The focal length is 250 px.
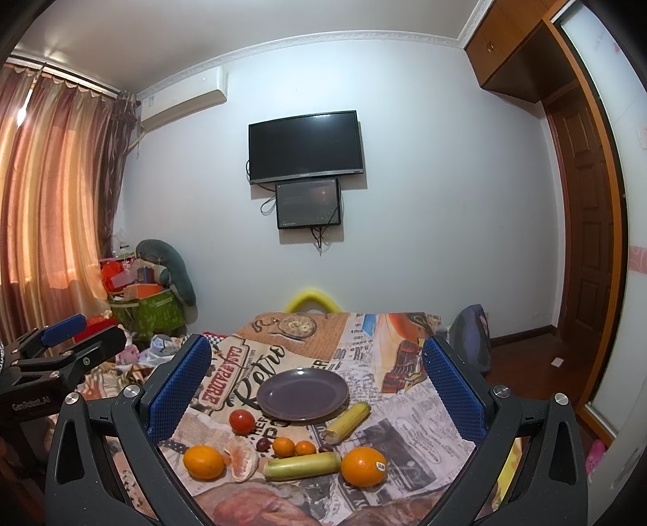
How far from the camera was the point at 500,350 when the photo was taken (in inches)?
56.55

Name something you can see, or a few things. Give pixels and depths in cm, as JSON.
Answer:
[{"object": "black wall-mounted television", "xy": [305, 146], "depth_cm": 143.4}, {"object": "sticker", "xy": [381, 466], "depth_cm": 25.3}]

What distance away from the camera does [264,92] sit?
147.3cm

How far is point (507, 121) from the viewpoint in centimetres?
126.3

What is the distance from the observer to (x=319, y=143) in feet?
4.667

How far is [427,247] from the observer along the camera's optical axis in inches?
58.99

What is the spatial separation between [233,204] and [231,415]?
1477 mm

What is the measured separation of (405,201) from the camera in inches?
58.14

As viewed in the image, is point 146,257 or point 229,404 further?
point 146,257

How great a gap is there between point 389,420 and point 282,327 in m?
0.501

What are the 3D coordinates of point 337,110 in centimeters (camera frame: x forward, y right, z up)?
(144.0, 14.6, 105.9)

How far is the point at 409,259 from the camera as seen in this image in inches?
59.99

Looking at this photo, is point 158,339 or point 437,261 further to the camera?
point 437,261

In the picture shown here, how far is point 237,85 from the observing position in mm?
1482

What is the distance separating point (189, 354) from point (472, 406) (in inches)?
4.55

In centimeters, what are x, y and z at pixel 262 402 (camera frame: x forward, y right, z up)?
(45.0, -10.9, -27.3)

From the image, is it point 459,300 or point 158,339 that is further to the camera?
point 459,300

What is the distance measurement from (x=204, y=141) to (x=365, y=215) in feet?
4.302
